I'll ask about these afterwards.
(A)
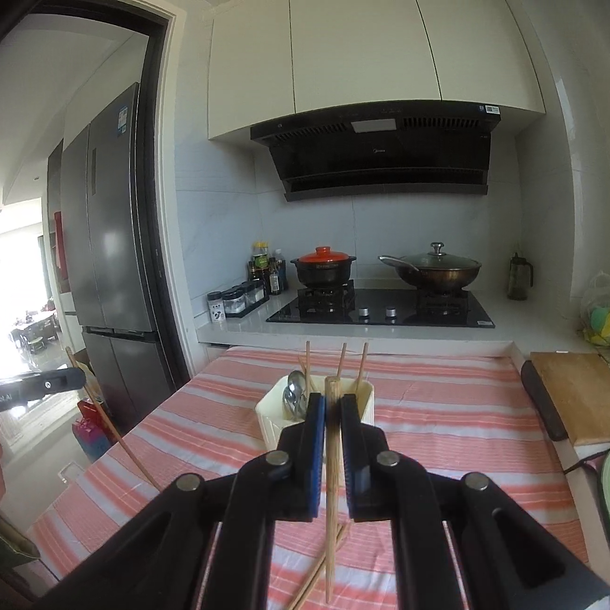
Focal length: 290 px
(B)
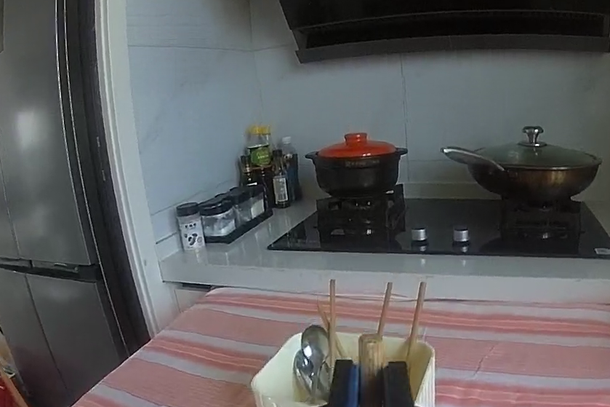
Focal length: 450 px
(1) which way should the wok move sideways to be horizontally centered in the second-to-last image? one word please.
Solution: left
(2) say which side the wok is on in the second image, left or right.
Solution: right
